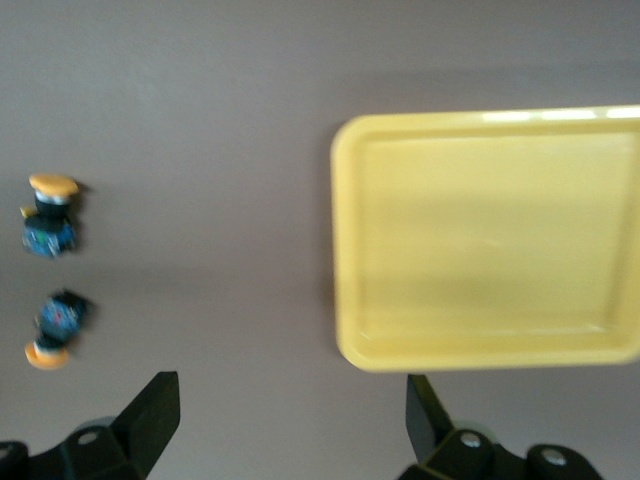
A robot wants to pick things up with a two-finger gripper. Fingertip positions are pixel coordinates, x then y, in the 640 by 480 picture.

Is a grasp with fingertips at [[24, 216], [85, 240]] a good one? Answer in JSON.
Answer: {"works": true}

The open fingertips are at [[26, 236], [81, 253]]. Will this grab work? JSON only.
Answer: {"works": true}

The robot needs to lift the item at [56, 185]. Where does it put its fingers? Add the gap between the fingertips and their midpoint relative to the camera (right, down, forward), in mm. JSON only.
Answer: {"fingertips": [[23, 204], [83, 220]], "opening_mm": 64, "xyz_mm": [-281, -30, 401]}

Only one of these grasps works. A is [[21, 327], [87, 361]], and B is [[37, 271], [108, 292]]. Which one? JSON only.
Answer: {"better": "A", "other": "misses"}

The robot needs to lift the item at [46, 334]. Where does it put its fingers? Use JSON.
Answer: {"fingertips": [[28, 305], [95, 343]]}

